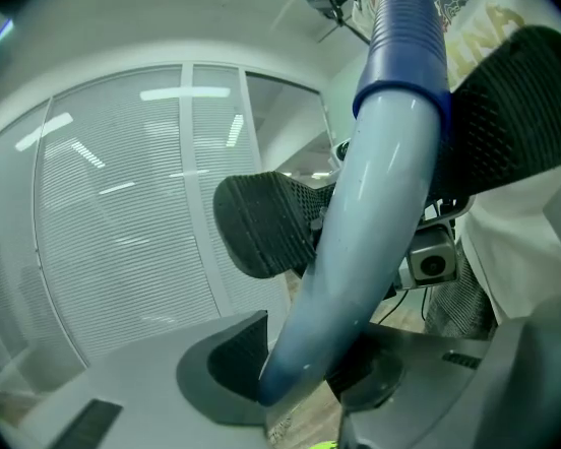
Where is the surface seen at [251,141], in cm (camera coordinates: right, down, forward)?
(-23.1, -66.1, 114.5)

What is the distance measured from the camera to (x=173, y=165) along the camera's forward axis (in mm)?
879

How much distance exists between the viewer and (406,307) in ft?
3.587

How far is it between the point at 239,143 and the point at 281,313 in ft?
4.661

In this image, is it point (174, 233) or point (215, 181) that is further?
point (215, 181)

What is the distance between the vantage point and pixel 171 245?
0.856 meters

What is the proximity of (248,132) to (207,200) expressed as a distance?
640 millimetres

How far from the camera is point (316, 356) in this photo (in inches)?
3.10

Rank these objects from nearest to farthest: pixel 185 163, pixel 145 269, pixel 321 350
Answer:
pixel 321 350
pixel 145 269
pixel 185 163

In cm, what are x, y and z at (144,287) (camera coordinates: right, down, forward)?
(-86.7, 38.7, 74.6)

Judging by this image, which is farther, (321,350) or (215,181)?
(215,181)

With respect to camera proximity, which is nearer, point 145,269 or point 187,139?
point 145,269

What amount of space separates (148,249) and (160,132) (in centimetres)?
78.9

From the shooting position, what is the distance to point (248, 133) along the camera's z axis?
113.6 cm

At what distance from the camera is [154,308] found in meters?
0.756

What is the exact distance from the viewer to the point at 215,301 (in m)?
0.953

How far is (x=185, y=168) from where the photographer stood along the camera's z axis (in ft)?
2.996

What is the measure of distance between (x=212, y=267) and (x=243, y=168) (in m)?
0.749

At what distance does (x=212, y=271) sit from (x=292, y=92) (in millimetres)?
2170

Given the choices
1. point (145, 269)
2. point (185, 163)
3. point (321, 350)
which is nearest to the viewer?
point (321, 350)

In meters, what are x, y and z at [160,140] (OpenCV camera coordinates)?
(-0.813, -0.580, 0.831)

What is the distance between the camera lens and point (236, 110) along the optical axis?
3.570 ft

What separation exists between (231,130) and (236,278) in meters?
1.116
